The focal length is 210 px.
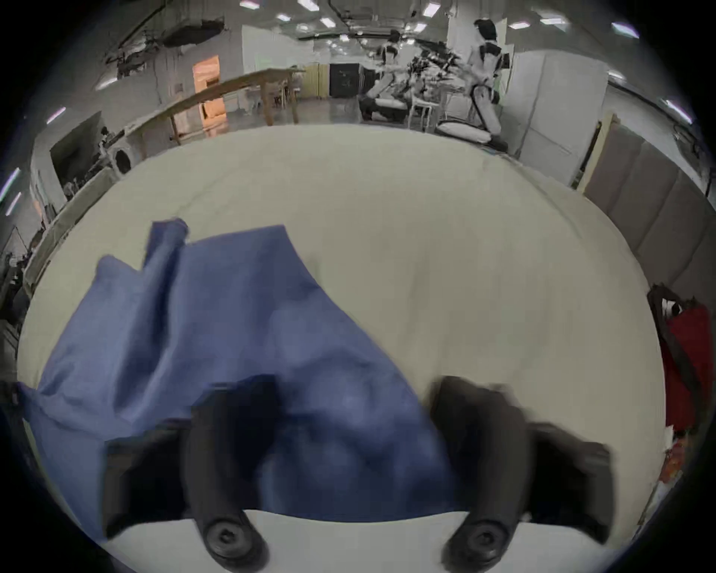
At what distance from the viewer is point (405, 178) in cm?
25.0

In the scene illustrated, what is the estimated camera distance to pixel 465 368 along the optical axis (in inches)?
4.28

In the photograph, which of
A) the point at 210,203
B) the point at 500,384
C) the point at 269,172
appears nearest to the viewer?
the point at 500,384

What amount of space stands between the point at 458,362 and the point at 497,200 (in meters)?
0.251

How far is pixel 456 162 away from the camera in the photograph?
0.325 meters

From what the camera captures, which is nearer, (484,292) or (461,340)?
(461,340)

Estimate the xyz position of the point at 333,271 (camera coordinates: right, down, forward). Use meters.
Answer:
(-0.018, -0.011, 0.150)

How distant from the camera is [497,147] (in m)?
1.335

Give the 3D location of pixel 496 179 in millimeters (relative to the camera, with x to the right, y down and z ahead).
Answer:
(252, -196, 299)

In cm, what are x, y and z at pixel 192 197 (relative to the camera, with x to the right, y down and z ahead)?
(-23.7, -12.8, 22.5)

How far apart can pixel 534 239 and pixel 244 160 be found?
0.462 m

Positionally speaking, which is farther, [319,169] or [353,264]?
[319,169]

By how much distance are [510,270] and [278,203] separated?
237 millimetres

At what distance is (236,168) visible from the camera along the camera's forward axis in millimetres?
280

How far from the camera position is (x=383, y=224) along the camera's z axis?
0.184 metres

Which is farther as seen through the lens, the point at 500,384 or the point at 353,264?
the point at 353,264

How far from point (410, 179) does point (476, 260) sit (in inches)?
5.85

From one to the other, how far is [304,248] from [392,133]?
17.78 inches

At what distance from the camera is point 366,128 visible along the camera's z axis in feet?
1.503

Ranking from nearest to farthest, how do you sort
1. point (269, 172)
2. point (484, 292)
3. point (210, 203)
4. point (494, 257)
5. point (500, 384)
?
point (500, 384), point (484, 292), point (494, 257), point (210, 203), point (269, 172)

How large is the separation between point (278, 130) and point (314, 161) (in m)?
0.343

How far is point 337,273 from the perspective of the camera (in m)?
0.148

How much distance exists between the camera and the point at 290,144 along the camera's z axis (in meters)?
0.348
